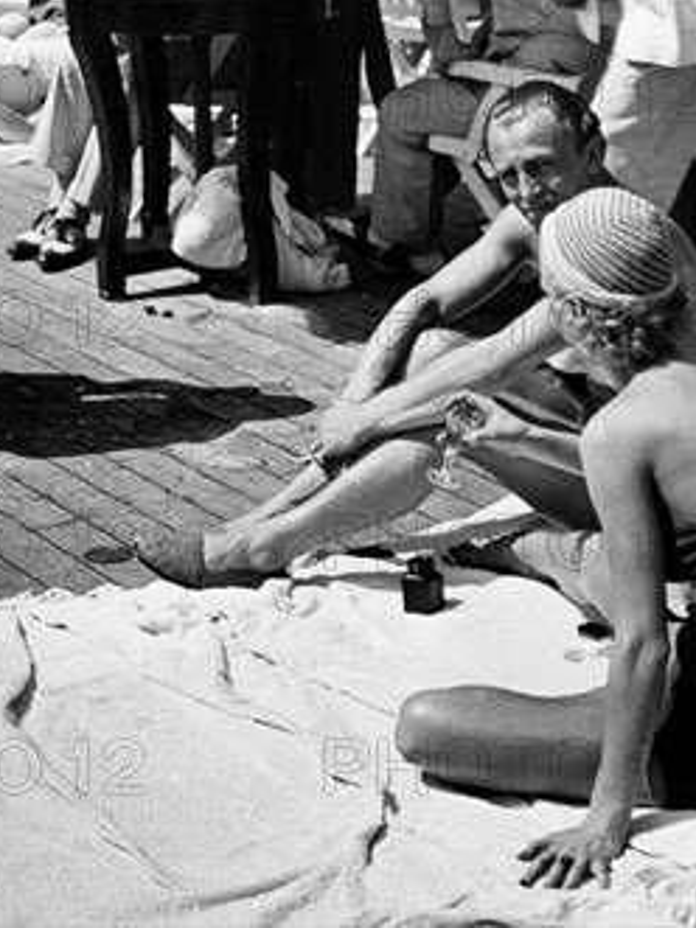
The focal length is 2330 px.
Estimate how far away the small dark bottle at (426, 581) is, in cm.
439.5
